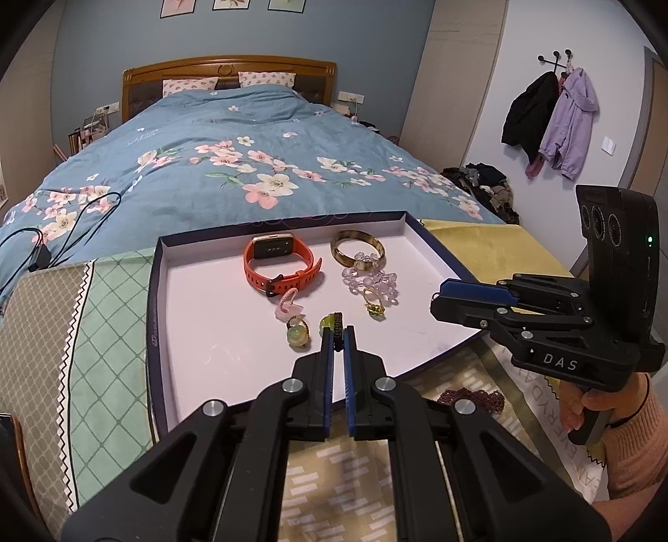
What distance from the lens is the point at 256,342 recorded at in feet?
0.603

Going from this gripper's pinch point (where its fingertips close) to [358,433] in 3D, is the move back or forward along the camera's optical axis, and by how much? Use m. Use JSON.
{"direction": "back", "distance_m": 0.064}

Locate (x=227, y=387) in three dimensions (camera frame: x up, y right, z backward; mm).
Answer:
(-81, -74, -152)

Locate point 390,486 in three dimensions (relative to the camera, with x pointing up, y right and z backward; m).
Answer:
(-0.140, 0.035, -0.118)

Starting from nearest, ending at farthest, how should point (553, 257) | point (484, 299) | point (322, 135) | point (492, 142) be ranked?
1. point (484, 299)
2. point (553, 257)
3. point (322, 135)
4. point (492, 142)

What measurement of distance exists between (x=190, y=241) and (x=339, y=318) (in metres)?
0.176

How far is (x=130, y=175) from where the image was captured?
1.695ft

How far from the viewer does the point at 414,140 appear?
7.383 ft

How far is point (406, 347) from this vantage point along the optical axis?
0.206 m

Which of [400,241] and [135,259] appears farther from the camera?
[400,241]

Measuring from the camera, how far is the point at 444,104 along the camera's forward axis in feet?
5.861

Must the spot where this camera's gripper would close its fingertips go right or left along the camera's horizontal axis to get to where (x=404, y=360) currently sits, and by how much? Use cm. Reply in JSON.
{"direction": "right", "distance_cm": 5.6}

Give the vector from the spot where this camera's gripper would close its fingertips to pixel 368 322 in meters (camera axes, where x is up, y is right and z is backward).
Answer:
(-0.012, 0.028, -0.090)

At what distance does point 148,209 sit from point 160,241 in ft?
0.793

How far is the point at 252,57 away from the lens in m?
1.431

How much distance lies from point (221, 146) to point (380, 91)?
2.099 m

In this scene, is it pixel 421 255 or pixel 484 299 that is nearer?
pixel 484 299

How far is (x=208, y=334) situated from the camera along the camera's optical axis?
0.178m

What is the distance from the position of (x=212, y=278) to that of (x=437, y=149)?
2.319m

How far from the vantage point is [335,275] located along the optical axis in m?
0.256

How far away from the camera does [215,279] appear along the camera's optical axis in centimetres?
22.0

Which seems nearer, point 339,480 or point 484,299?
point 339,480

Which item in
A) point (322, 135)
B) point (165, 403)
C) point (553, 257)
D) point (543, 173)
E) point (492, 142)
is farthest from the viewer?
point (492, 142)

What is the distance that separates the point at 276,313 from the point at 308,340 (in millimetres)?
34

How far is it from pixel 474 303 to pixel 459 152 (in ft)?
6.976

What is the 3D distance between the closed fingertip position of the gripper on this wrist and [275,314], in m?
0.088

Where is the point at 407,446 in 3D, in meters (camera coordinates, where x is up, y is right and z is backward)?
(-0.045, 0.018, -0.052)
